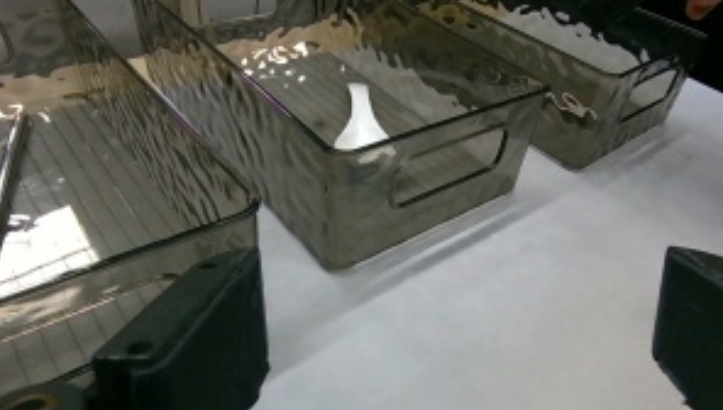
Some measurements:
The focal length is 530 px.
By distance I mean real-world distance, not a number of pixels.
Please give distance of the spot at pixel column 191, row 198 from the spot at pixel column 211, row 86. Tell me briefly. About 8.4 cm.
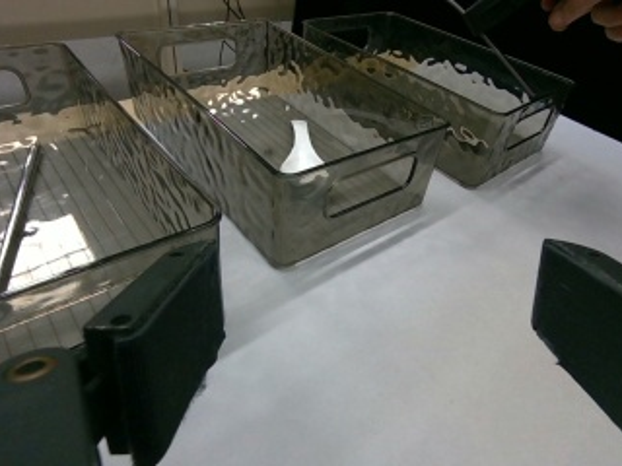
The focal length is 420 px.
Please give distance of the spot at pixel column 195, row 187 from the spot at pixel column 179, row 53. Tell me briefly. About 26.4 cm.
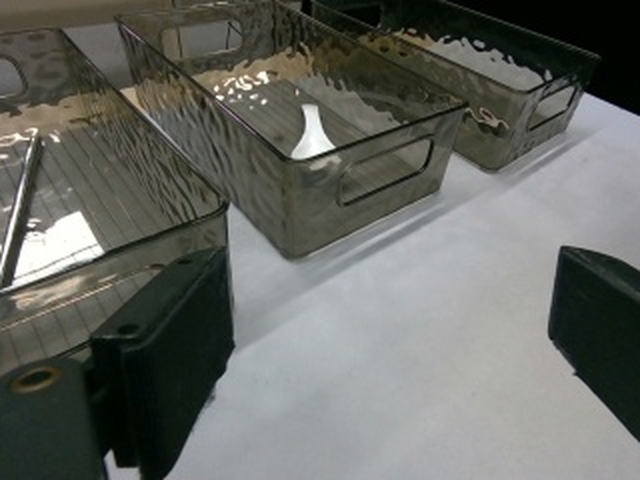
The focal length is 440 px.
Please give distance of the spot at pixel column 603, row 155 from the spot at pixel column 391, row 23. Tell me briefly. About 30.5 cm.
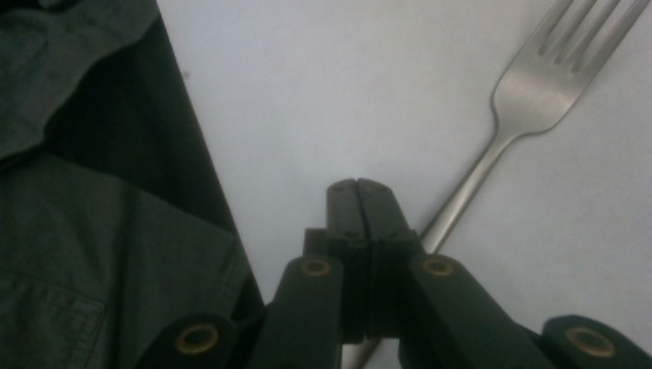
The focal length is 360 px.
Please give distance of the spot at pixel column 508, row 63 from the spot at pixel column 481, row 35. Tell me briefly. About 1.4 cm.
